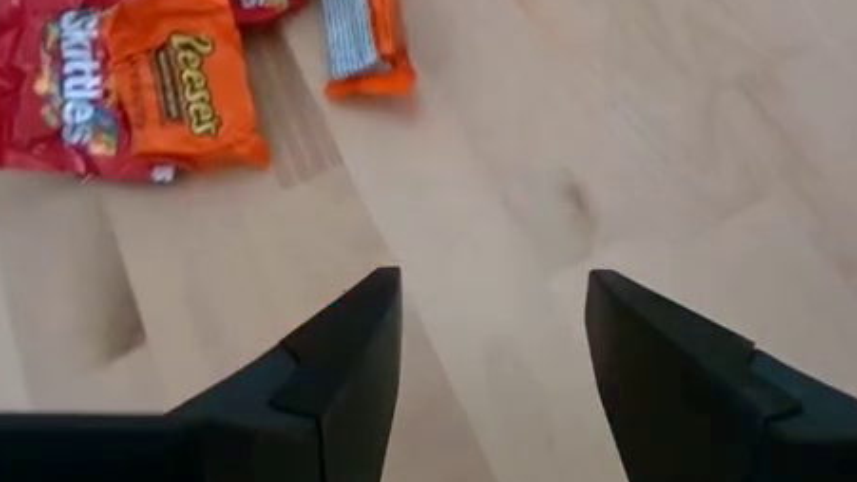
Question: The orange pack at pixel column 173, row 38 right or left of gripper?
Answer: left

Question: In the camera's frame, what displacement brings the orange pack at pixel column 173, row 38 to where the orange packet at pixel column 371, row 71 is? Give left/right, up/down and forward/back.
Answer: right by 7.7 centimetres; down by 1.2 centimetres; forward by 0.3 centimetres

